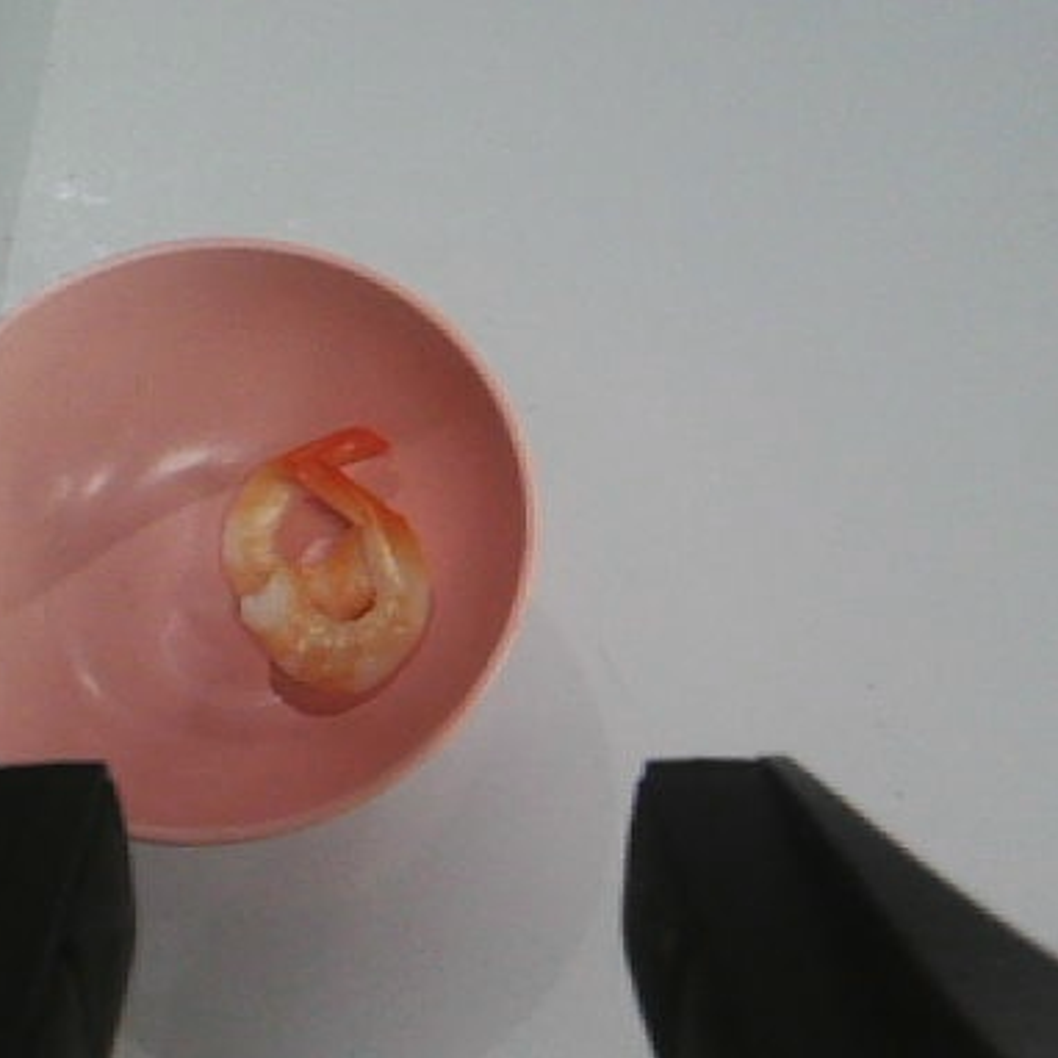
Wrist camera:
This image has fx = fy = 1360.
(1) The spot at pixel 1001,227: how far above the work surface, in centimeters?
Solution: Its height is 0.0 centimetres.
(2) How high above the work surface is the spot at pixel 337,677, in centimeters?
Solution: Its height is 1.7 centimetres.
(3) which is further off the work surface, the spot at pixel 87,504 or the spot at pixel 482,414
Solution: The spot at pixel 482,414 is higher.
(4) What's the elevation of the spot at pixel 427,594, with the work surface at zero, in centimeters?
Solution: Its height is 1.9 centimetres.
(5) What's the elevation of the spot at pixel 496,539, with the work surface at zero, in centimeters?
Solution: It's 4.5 centimetres up.
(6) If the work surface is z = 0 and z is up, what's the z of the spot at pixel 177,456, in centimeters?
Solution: Its height is 1.7 centimetres.
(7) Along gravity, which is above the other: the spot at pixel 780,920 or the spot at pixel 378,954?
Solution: It's the spot at pixel 780,920.
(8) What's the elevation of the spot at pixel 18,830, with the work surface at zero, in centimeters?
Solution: It's 21.7 centimetres up.
